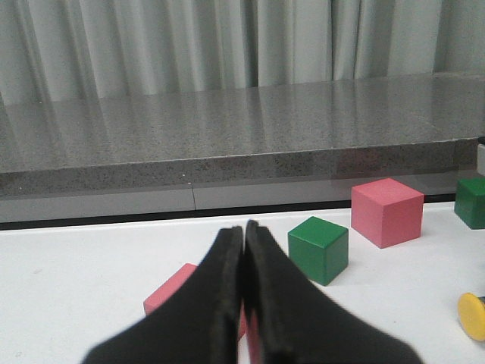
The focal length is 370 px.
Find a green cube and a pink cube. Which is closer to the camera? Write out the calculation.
Green cube: pixel (317, 242), depth ≈ 39.6 cm
Pink cube: pixel (386, 206), depth ≈ 43.9 cm
Depths: 39.6 < 43.9
Closer: green cube
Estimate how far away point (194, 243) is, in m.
0.506
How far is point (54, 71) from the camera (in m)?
1.120
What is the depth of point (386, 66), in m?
1.167
